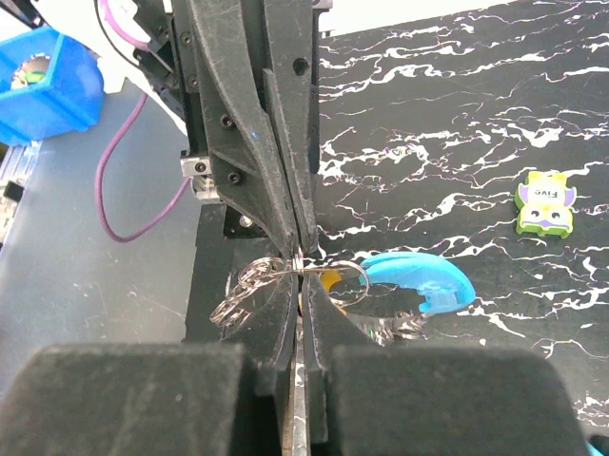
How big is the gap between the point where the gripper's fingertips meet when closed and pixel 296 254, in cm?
1.4

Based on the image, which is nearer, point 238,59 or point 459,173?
point 238,59

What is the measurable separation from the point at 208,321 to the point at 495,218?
36.1 centimetres

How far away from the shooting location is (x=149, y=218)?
559mm

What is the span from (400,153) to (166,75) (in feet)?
0.988

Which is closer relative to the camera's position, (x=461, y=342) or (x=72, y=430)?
(x=72, y=430)

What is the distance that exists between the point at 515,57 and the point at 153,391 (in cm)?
59.9

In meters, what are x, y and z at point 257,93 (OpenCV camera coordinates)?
(-0.020, -0.058, 0.155)

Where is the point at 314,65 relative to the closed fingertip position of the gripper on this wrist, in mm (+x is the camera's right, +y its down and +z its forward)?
(6, -95, 18)

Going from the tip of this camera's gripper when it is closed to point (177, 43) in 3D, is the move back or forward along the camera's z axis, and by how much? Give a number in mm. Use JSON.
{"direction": "forward", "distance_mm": 23}

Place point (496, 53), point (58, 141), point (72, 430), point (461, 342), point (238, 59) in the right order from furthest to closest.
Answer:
point (58, 141)
point (496, 53)
point (461, 342)
point (238, 59)
point (72, 430)

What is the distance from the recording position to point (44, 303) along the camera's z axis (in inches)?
21.76

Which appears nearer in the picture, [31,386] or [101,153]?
[31,386]

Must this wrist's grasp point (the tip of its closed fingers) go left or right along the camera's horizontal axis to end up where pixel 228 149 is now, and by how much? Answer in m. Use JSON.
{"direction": "left", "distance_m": 0.036}

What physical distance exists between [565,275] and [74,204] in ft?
2.292

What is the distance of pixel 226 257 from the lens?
494 mm

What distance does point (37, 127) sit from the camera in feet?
2.224

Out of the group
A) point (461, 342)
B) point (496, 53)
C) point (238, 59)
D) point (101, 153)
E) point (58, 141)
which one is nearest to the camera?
point (238, 59)

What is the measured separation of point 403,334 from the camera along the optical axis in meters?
0.397

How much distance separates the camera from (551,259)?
386 millimetres

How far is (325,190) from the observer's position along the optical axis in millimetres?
492

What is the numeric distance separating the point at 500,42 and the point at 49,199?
0.755m

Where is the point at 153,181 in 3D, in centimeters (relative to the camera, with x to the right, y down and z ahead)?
(-23.8, -7.9, 58.6)

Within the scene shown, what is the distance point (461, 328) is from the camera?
38.4 cm

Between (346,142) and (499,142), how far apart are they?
190mm

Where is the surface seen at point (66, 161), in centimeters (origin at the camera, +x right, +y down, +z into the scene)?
(-43.2, -12.6, 66.8)

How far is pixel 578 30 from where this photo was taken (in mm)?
481
